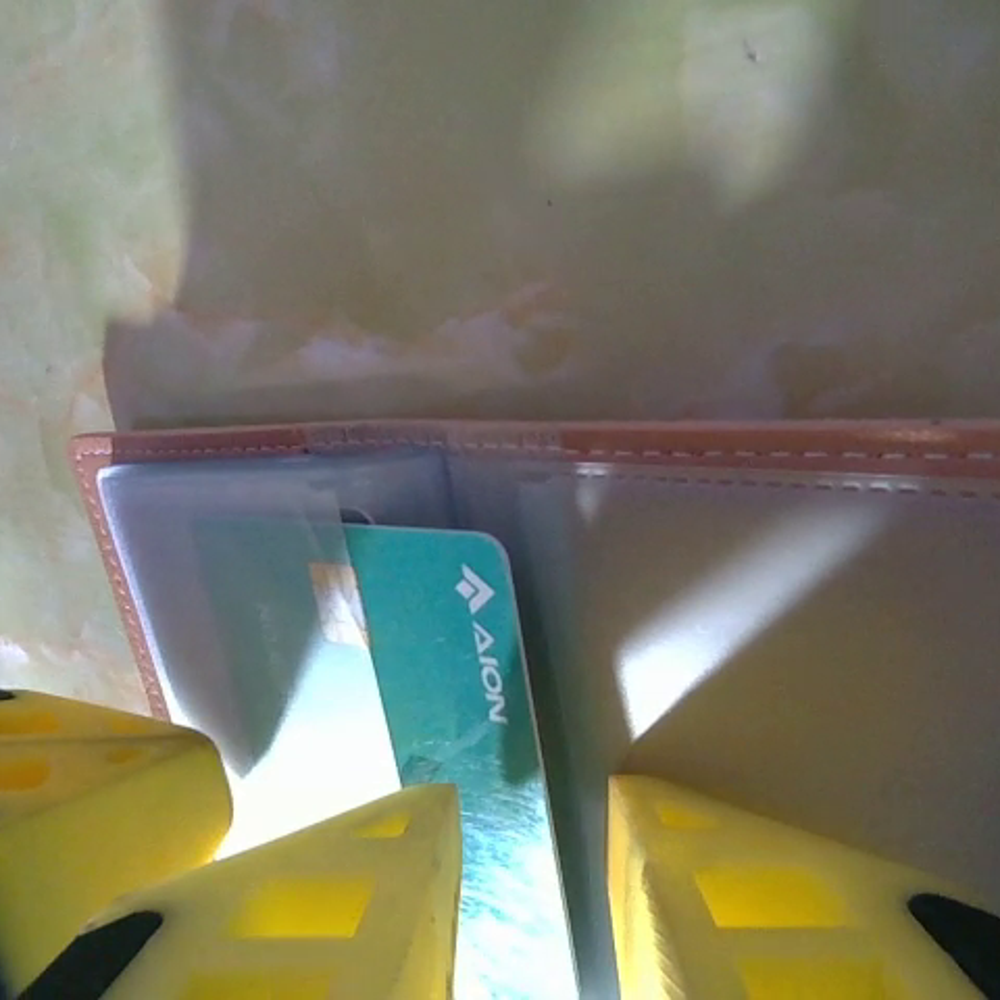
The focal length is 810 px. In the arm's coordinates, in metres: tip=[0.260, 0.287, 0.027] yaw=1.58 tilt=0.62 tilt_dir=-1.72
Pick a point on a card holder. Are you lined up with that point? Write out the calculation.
Card holder: at (846, 667)
Spot straight below the gripper: (546, 805)
Error right in the picture ≈ 0.028 m
Error up in the picture ≈ 0.023 m
Picture right, in the arm's axes = (cos(yaw), sin(yaw)) = (cos(1.58), sin(1.58)) = (-0.009, 1.000)
Picture up, in the arm's axes = (-sin(yaw), cos(yaw)) = (-1.000, -0.009)
Move = error right × picture right + error up × picture up = 0.028 × (-0.009, 1.000) + 0.023 × (-1.000, -0.009) = (-0.023, 0.028) m
Goal = tip + move = (0.260, 0.287) + (-0.023, 0.028) = (0.237, 0.315) m
Length of the move = √((-0.023)² + 0.028²) = 0.036 m
Lined up (within 0.02 m)? 0.036 ≥ 0.02, so no
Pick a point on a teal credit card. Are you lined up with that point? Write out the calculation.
Teal credit card: at (453, 646)
Spot straight below the gripper: (546, 805)
Error right in the picture ≈ -0.011 m
Error up in the picture ≈ 0.019 m
Picture right, in the arm's axes = (cos(yaw), sin(yaw)) = (cos(1.58), sin(1.58)) = (-0.009, 1.000)
Picture up, in the arm's axes = (-sin(yaw), cos(yaw)) = (-1.000, -0.009)
Move = error right × picture right + error up × picture up = -0.011 × (-0.009, 1.000) + 0.019 × (-1.000, -0.009) = (-0.019, -0.011) m
Goal = tip + move = (0.260, 0.287) + (-0.019, -0.011) = (0.241, 0.276) m
Length of the move = √((-0.019)² + (-0.011)²) = 0.022 m
Lined up (within 0.02 m)? 0.022 ≥ 0.02, so no
